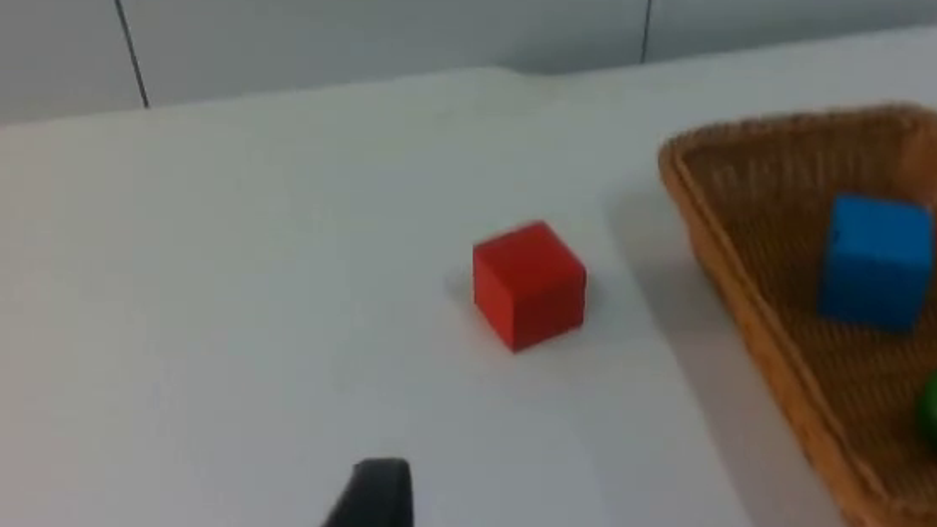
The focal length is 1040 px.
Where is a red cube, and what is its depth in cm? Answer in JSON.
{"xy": [529, 286], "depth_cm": 56.5}
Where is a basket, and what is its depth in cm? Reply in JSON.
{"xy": [772, 357], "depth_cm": 51.8}
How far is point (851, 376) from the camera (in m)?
0.55
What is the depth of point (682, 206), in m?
0.59
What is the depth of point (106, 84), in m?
0.78
